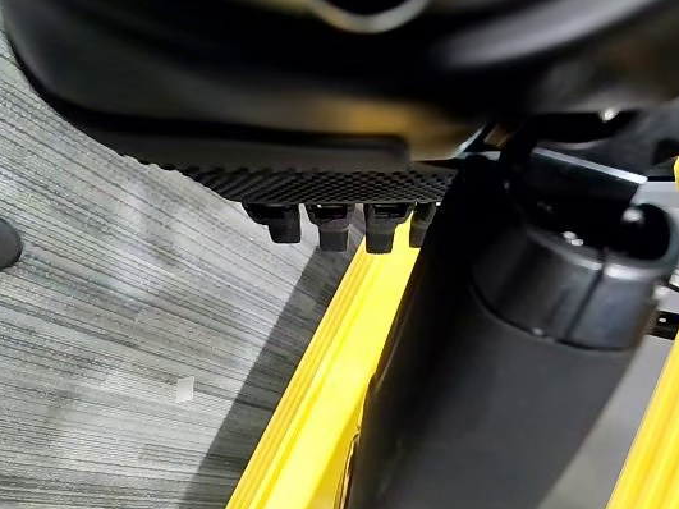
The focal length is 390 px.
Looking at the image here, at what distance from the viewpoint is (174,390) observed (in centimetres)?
62.6

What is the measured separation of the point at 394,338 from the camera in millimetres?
68

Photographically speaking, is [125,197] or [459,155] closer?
[459,155]

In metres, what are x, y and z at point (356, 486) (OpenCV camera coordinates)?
(0.004, 0.049, 0.079)

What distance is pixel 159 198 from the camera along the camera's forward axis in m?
0.57

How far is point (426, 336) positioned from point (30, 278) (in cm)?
59.4

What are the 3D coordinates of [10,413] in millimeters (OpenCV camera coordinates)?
(-420, 205, 510)

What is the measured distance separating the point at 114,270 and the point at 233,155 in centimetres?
57.2

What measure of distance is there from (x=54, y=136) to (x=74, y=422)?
14.98 inches

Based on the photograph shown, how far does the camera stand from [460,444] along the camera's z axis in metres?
0.06

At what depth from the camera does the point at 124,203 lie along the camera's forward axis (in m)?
0.55

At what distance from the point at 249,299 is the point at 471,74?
662mm

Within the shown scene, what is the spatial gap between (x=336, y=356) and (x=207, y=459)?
40.3 cm

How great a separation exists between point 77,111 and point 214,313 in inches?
24.65

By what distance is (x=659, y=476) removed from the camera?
22.7 centimetres

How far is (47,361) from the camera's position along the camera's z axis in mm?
525

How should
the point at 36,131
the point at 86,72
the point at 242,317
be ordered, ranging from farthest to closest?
1. the point at 242,317
2. the point at 36,131
3. the point at 86,72

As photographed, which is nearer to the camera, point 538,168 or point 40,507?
point 538,168

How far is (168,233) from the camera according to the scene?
58.2cm

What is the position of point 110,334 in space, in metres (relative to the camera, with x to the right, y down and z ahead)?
(-0.320, 0.114, 0.562)

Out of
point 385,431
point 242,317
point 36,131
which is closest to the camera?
point 385,431

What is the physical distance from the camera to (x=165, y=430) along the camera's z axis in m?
0.63

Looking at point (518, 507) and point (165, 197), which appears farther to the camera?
point (165, 197)
